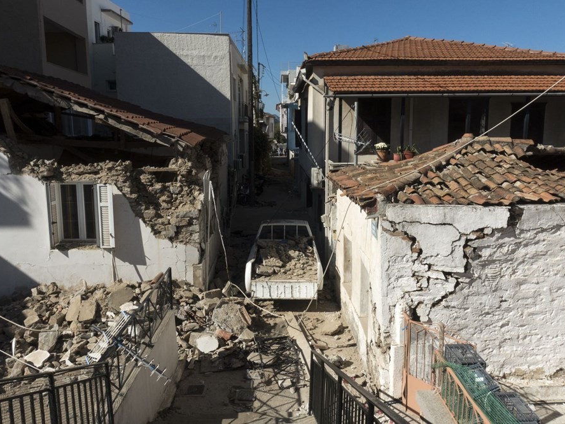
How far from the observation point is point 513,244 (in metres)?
6.19

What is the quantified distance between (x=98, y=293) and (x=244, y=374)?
349cm

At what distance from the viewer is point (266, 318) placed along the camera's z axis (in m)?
9.90

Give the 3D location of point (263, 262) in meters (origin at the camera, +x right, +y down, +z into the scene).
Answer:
(-0.46, 1.20, 10.85)

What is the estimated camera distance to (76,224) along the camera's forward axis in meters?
9.58

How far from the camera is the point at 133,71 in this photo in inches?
709

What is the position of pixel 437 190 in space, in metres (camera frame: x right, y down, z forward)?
(2.18, -0.30, 6.46)

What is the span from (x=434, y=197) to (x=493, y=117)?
368 inches

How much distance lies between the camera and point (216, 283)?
1084 centimetres

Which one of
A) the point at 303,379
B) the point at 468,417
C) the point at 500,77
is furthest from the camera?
the point at 500,77

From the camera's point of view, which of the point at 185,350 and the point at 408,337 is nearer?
the point at 408,337

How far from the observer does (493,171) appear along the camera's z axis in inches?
274

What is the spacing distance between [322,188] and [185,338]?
22.3 ft

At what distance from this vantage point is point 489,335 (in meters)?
6.39

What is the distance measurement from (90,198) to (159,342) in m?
3.91

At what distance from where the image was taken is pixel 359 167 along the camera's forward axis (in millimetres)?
10432

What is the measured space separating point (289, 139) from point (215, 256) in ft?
50.3

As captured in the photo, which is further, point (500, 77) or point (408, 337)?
point (500, 77)

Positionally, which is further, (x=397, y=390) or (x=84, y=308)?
(x=84, y=308)

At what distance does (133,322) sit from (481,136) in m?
6.31

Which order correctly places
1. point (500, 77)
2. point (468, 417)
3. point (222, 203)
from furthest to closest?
1. point (222, 203)
2. point (500, 77)
3. point (468, 417)

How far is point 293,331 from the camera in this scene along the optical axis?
31.3 feet

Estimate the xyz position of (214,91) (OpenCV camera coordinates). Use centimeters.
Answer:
(-274, -484, 1845)
